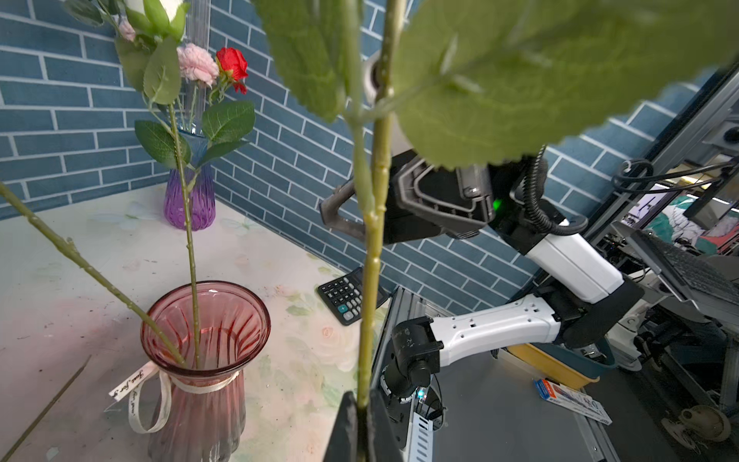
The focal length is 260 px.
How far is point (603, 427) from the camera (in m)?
0.672
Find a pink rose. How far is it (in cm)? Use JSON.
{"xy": [198, 68], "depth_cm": 52.3}
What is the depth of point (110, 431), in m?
0.314
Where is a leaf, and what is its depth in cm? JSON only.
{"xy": [163, 68], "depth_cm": 21.5}
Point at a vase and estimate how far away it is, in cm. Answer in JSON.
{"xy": [198, 435], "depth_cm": 26.9}
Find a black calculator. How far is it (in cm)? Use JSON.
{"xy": [340, 292], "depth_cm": 64.2}
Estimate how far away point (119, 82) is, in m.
0.561
